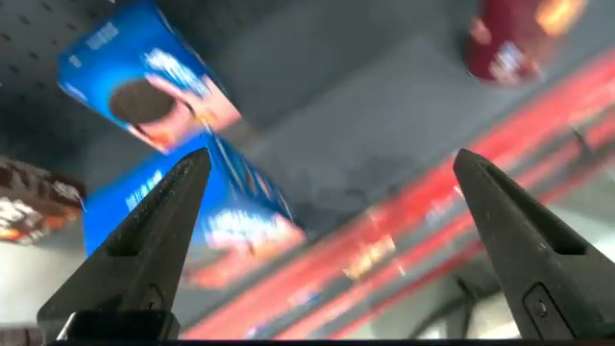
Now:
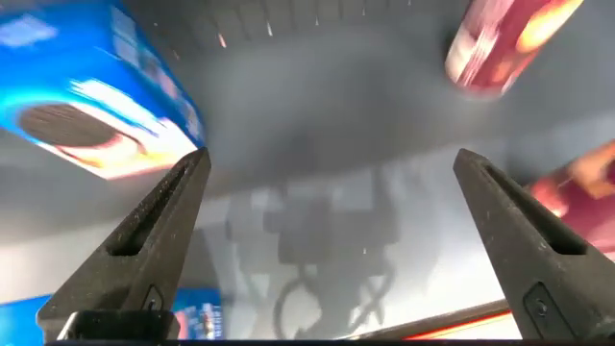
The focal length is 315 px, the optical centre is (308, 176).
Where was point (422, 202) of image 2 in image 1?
[418, 77]
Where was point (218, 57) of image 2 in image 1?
[226, 46]
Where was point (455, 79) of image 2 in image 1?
out of view
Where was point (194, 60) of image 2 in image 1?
[208, 55]
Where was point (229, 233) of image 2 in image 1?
[277, 155]
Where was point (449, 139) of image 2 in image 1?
[423, 28]
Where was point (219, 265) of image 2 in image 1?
[278, 179]
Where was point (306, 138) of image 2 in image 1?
[312, 71]
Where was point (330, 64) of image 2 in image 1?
[312, 16]
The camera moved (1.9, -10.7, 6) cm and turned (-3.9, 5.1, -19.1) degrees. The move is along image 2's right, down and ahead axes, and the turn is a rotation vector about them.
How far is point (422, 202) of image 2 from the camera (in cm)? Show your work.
In image 1: (418, 77)
Lens distortion: small
Without the rotation = (418, 77) rotated by (3.9, -5.1, 19.1) degrees = (419, 94)
Parallax in y = 94 - 202 = -108 px
Pixels from centre = 94 - 176 = -82 px
Depth = (focal length · move down - pixels from centre · move ahead) / parallax = (315 · (-10.7) - (-82) · 6) / (-108) = (-3370.5 - (-492)) / (-108) = -2878.5 / (-108) = 26.7 cm
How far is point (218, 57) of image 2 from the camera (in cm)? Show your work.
In image 1: (226, 46)
Lens distortion: small
Without the rotation = (226, 46) rotated by (3.9, -5.1, 19.1) degrees = (246, -9)
Parallax in y = -9 - 57 = -66 px
Pixels from centre = -9 - 176 = -185 px
Depth = (focal length · move down - pixels from centre · move ahead) / parallax = (315 · (-10.7) - (-185) · 6) / (-66) = (-3370.5 - (-1110)) / (-66) = -2260.5 / (-66) = 34.2 cm
